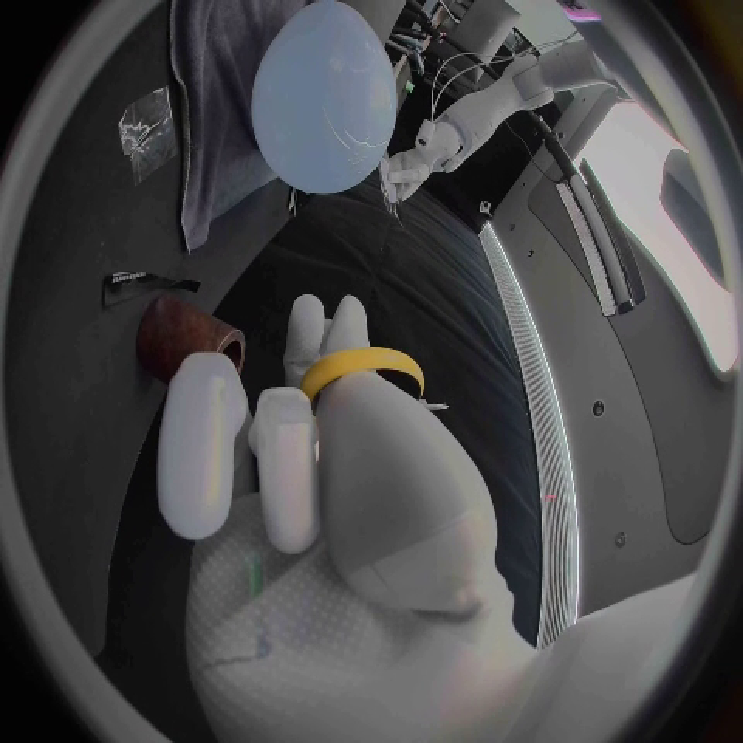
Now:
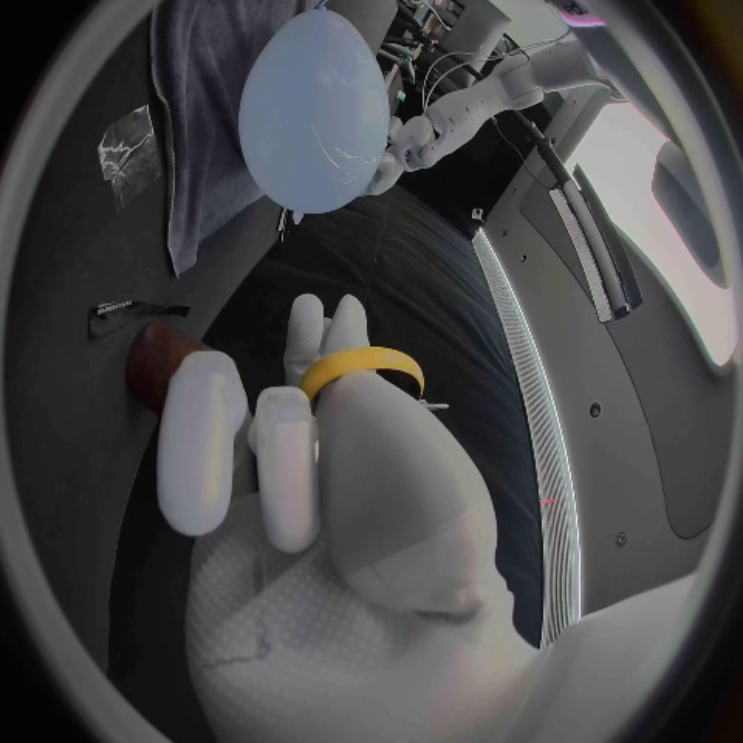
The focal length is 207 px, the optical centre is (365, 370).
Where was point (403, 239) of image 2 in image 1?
[409, 229]
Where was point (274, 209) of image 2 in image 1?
[284, 190]
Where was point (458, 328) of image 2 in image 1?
[463, 320]
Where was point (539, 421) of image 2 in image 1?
[542, 417]
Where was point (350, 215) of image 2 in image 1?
[356, 204]
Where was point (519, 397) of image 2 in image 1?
[522, 392]
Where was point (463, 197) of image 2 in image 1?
[470, 189]
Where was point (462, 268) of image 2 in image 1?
[468, 261]
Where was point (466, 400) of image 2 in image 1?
[469, 392]
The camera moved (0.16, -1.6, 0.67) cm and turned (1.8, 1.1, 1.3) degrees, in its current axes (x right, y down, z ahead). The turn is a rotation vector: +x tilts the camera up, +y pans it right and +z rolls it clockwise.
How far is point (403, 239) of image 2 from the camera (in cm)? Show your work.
Same point in image 1: (409, 229)
Lens distortion: too large to triangulate
Estimated depth ≈ 144.4 cm
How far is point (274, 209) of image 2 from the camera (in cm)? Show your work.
Same point in image 1: (284, 190)
Lens distortion: too large to triangulate
Estimated depth ≈ 37.1 cm
